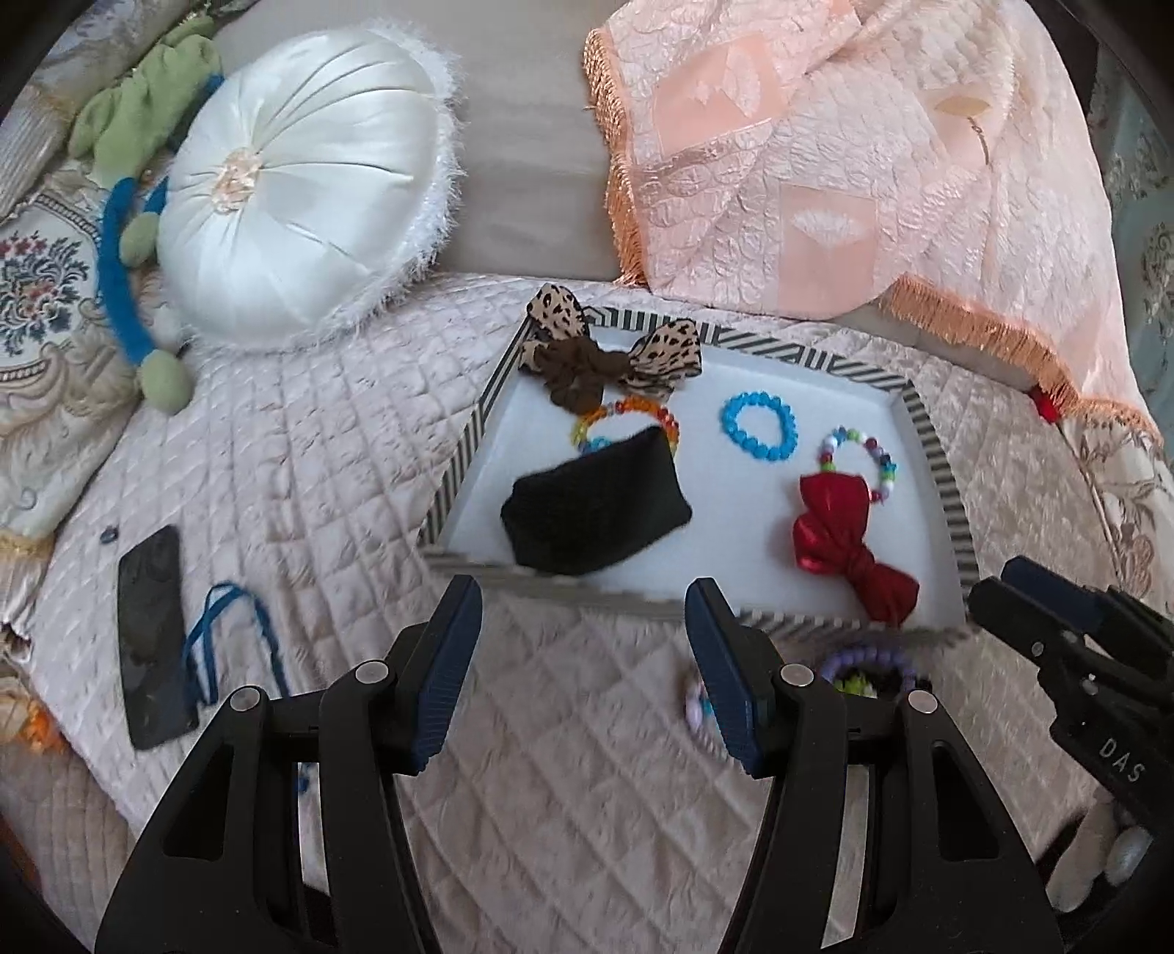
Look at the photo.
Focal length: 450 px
To set a block down between the peach throw and the leopard bow in the image, which side of the peach throw should it go on, right or left?
left
To get the peach throw centred in the shot as soon as possible, should the camera turn right or left?
right
A horizontal line sweeps up the photo from the bottom edge. Which of the leopard bow or the peach throw does it touch first?
the leopard bow
Does moving the quilted bed cover @ (309, 470) to the image centre require decreasing its x-coordinate?
no
